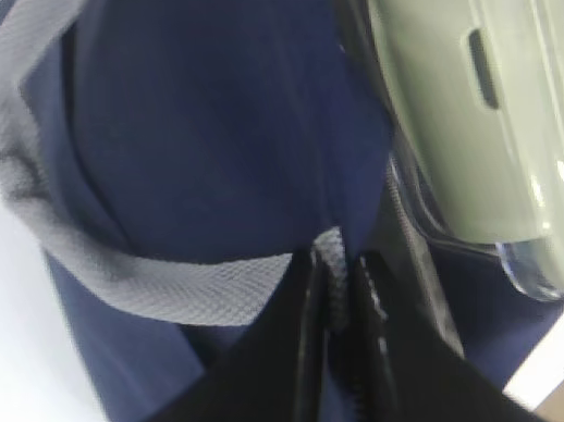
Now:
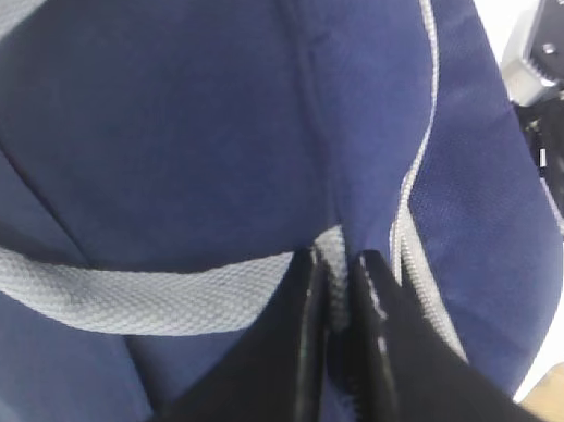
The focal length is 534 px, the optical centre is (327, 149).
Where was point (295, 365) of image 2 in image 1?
on the gripper
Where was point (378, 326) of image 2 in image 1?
on the gripper
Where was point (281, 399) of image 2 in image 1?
on the gripper
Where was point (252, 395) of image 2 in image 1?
on the gripper
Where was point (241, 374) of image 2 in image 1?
on the gripper
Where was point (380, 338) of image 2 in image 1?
on the gripper
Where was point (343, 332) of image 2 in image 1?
on the gripper
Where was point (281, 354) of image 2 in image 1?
on the gripper
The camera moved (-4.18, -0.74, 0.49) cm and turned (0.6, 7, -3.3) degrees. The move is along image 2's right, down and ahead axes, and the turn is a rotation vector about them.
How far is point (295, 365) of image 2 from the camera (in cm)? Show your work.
Same point in image 1: it moves with the camera, so can't triangulate
Depth by eye ≈ 7.4 cm
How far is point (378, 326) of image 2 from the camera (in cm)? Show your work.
Same point in image 1: it moves with the camera, so can't triangulate
Depth by eye ≈ 8.4 cm
